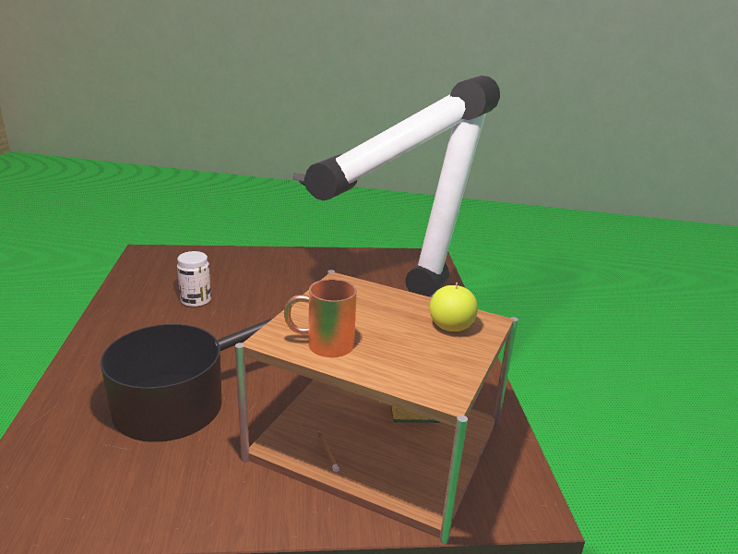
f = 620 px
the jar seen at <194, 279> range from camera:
4.7 ft
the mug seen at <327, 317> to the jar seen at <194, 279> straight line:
2.1 ft
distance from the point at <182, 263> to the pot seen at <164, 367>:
1.0 ft
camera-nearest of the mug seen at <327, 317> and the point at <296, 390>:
the mug seen at <327, 317>
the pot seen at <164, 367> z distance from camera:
4.0 ft
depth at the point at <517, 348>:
9.1 ft
